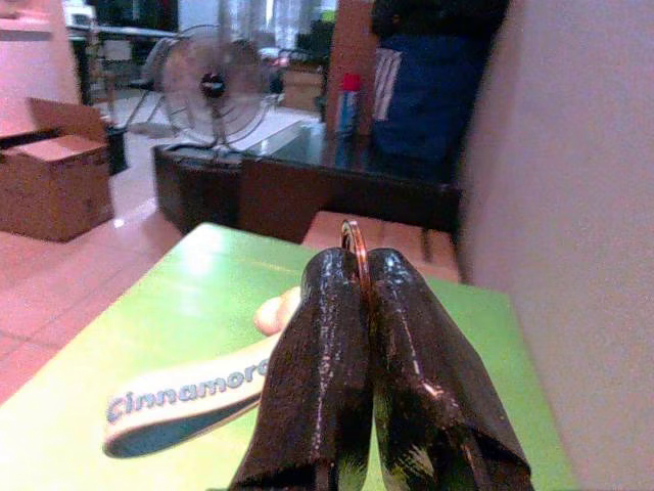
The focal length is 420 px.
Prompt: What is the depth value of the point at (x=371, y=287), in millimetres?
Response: The point at (x=371, y=287) sits about 81 millimetres away.

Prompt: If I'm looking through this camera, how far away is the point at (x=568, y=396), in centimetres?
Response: Estimated at 37.7 centimetres.

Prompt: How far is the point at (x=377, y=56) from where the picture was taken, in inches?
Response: The point at (x=377, y=56) sits about 43.4 inches away.

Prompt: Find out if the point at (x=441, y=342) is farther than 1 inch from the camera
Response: yes

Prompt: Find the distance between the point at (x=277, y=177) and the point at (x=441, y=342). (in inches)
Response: Approximately 35.5 inches.

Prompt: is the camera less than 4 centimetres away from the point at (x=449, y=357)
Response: no

